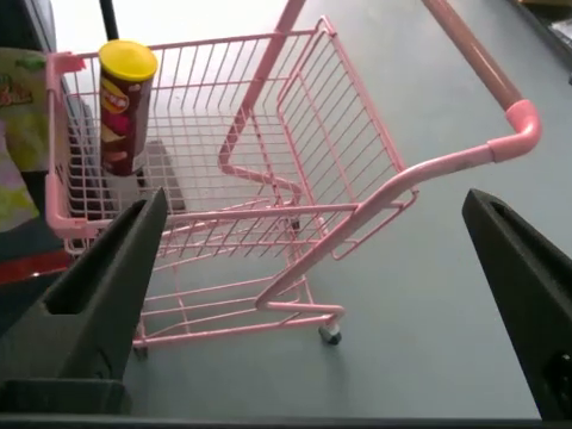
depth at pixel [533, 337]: 0.3 feet.
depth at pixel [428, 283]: 4.7 feet.
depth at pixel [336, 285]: 4.4 feet.
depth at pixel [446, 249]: 4.9 feet.
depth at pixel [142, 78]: 1.6 feet.
